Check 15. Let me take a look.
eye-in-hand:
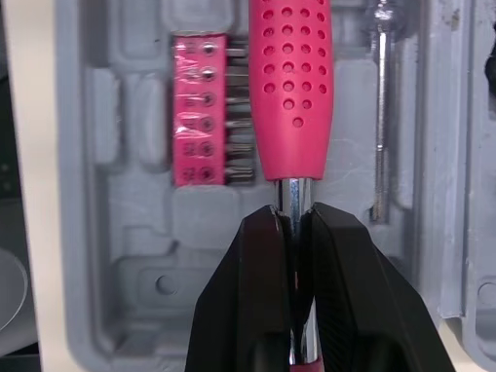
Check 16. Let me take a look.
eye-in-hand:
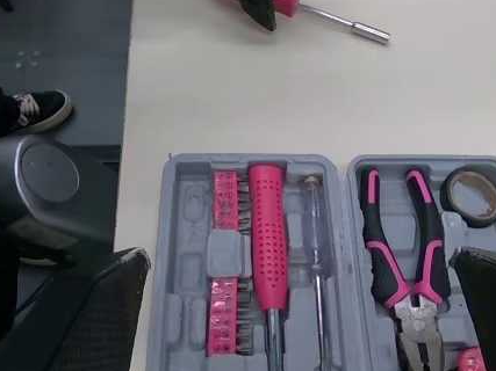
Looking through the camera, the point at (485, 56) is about 40.4 centimeters away.
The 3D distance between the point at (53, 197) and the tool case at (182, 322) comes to 19.4 centimeters.
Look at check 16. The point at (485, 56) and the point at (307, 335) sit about 30.6 centimeters from each other.
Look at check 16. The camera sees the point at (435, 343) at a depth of 25.9 centimeters.
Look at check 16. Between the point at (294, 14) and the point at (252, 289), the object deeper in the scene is the point at (294, 14).
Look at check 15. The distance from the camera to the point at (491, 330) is 12.8 centimeters.
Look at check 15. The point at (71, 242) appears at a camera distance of 12.2 centimeters.
